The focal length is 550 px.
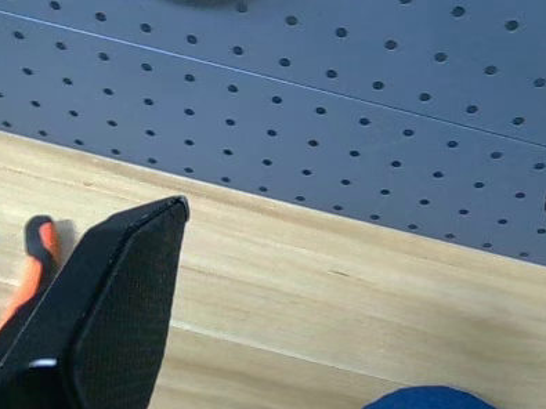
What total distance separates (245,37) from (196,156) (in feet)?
0.301

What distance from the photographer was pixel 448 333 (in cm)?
29.4

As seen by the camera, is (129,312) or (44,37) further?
(44,37)

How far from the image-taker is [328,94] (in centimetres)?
27.6

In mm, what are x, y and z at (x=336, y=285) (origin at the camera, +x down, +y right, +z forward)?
(45, 36, 307)

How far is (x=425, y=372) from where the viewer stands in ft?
0.913

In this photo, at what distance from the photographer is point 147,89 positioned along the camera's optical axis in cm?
29.8

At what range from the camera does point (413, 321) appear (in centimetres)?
29.7

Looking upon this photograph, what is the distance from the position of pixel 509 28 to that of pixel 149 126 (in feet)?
0.654

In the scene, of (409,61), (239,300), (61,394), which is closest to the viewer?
(61,394)

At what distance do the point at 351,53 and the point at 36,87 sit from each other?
0.603ft

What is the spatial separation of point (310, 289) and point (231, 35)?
141 millimetres

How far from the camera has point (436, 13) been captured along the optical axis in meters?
0.230

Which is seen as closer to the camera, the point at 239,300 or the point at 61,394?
the point at 61,394

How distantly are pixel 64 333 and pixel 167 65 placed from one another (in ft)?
0.773

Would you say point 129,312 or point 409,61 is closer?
point 129,312

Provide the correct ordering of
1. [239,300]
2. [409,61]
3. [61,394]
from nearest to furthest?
[61,394] < [409,61] < [239,300]

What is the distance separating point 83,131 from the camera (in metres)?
0.335

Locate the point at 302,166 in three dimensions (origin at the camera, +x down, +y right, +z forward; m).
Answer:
(-0.022, 0.017, 0.318)

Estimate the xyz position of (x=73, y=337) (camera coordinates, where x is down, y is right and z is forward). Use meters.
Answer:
(0.015, -0.023, 0.065)

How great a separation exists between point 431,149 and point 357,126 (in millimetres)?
42

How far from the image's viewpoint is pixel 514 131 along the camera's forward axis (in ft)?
0.880

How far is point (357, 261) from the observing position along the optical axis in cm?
31.9
